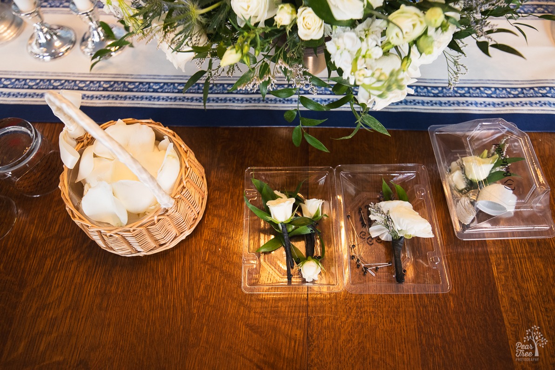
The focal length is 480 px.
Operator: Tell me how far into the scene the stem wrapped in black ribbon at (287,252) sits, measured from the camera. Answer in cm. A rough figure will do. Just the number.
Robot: 53
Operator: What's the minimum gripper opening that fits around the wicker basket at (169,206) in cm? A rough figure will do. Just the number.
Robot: 14
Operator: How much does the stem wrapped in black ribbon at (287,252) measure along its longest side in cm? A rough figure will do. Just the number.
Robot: 7
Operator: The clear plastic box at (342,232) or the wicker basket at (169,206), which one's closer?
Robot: wicker basket
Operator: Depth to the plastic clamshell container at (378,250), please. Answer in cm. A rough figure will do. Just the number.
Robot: 55
